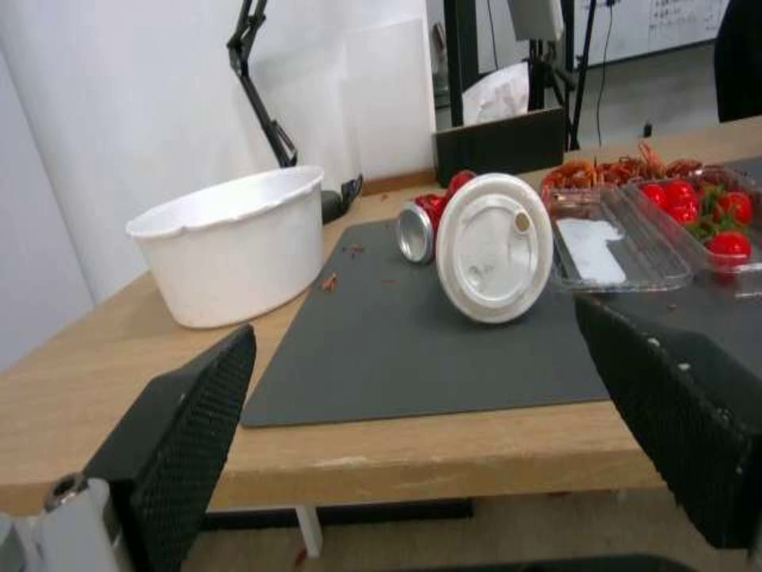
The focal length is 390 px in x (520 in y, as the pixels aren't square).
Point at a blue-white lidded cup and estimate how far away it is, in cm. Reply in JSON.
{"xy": [493, 247], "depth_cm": 30.0}
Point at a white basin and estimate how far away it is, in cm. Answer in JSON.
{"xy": [235, 243], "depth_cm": 38.1}
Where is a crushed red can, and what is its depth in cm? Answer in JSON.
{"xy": [425, 226], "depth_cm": 42.5}
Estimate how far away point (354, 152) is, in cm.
81.1
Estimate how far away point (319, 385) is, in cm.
30.1
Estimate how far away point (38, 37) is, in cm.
84.0
